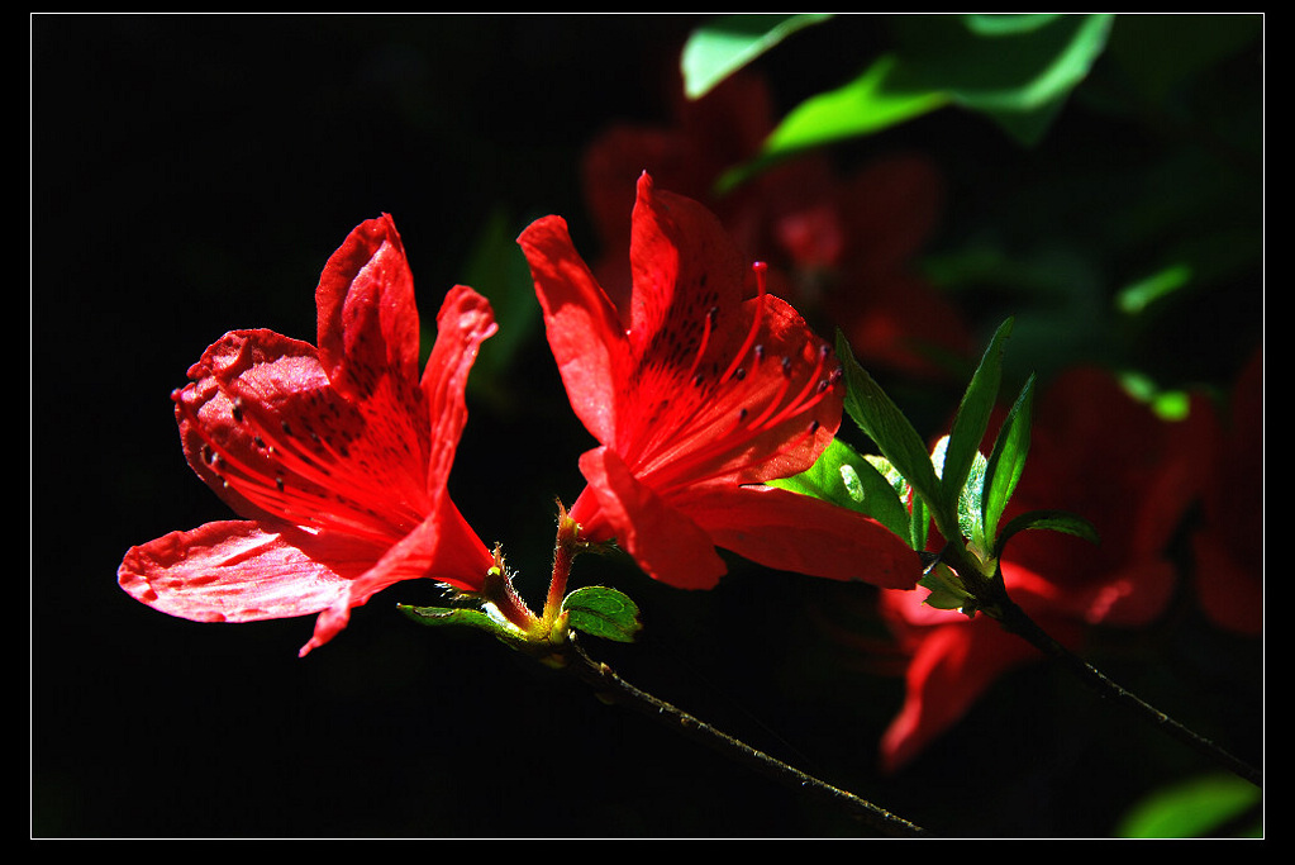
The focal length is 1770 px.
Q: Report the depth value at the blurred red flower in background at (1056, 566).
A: 250 millimeters.
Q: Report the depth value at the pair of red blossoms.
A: 205 millimeters.
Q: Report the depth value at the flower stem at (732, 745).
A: 185 millimeters.
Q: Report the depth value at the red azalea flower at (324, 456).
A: 209 millimeters.
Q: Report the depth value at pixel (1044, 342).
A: 314 millimeters.
